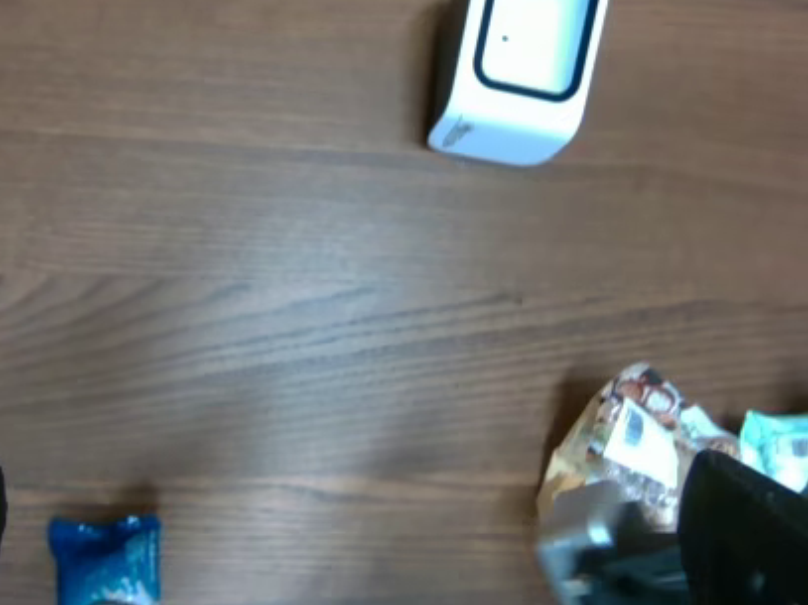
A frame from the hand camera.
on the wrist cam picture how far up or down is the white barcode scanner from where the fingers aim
up 27 mm
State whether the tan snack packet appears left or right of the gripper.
right
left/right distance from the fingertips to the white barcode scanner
right 114 mm
